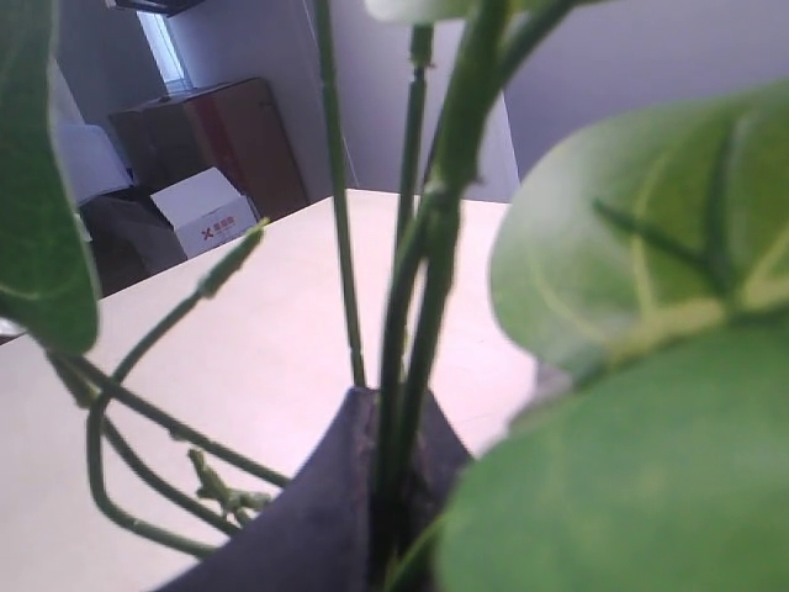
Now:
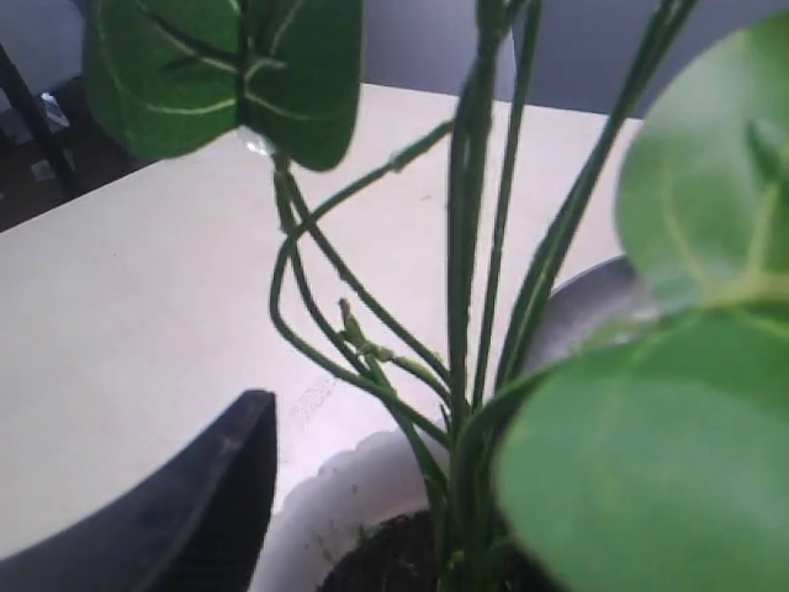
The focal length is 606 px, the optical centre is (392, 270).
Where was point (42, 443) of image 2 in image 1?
[28, 534]
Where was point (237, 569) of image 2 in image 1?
on the gripper
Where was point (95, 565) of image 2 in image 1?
on the gripper
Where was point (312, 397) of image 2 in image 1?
hidden
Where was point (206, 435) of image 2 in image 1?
on the gripper
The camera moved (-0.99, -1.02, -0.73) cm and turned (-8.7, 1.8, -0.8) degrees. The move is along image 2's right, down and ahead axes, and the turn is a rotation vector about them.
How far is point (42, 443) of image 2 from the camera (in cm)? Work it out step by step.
Match in image 1: (28, 534)
Lens distortion: small
Without the rotation = (28, 534) rotated by (8.7, -1.8, 0.8) degrees = (18, 429)
Parallax in x = 18 - 42 = -24 px
Pixels from centre = 18 - 392 = -374 px
Depth = (focal length · move right - pixels from centre · move ahead) / parallax = (606 · (-0.99) - (-374) · (-0.73)) / (-24) = (-599.94 - 273.02) / (-24) = -872.96 / (-24) = 36.4 cm
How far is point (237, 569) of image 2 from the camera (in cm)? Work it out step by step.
Match in image 1: it moves with the camera, so can't triangulate
Estimated depth ≈ 9.4 cm
